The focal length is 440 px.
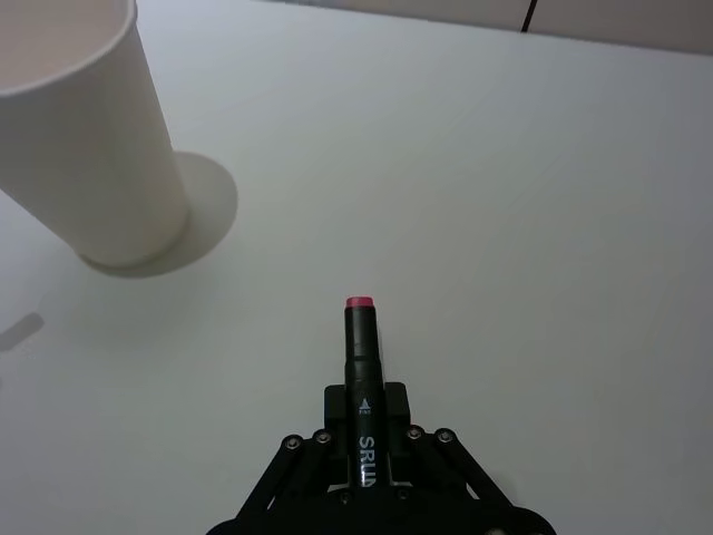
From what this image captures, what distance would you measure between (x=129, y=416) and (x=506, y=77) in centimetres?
32.2

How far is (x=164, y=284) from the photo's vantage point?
226 mm

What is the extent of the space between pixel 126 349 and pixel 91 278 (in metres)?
0.047

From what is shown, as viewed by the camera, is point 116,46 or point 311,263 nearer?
point 116,46

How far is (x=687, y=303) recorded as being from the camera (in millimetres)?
229

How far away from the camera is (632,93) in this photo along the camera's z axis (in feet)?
1.026

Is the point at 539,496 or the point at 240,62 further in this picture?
the point at 240,62

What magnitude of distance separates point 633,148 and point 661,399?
16.6cm

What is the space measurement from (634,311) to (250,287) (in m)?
0.200

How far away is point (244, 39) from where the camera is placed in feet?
1.135

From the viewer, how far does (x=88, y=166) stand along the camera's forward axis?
0.163 m

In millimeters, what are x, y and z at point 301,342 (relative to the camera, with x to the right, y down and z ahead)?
(-25, 36, 214)

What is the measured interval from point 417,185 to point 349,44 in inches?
6.03

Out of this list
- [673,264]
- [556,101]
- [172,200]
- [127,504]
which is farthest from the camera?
[556,101]

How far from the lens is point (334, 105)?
0.301m

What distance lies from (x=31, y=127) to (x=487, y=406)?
0.676ft

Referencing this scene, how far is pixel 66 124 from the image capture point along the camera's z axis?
0.144 m

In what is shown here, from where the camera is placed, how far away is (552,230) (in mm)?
250

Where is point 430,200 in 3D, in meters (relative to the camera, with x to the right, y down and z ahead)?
(0.046, -0.040, 0.259)

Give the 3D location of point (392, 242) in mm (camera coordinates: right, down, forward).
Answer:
(22, -14, 243)

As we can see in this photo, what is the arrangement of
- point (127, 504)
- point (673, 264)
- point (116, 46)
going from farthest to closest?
point (673, 264), point (127, 504), point (116, 46)

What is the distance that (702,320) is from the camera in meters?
0.224
